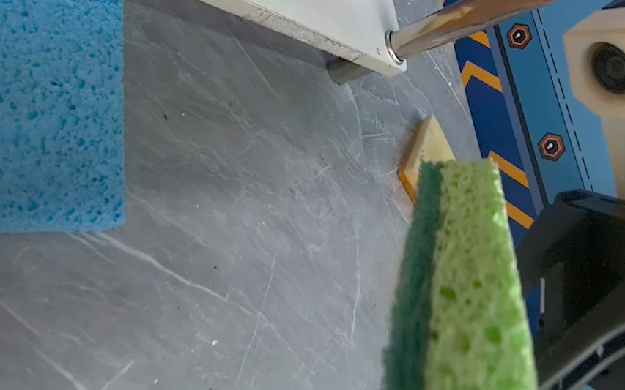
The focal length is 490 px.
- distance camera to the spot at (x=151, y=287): 29.0 cm
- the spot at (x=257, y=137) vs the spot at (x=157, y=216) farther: the spot at (x=257, y=137)
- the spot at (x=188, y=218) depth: 31.3 cm
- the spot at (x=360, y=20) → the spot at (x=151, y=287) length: 22.8 cm
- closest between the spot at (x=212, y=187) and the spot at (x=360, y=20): the spot at (x=212, y=187)
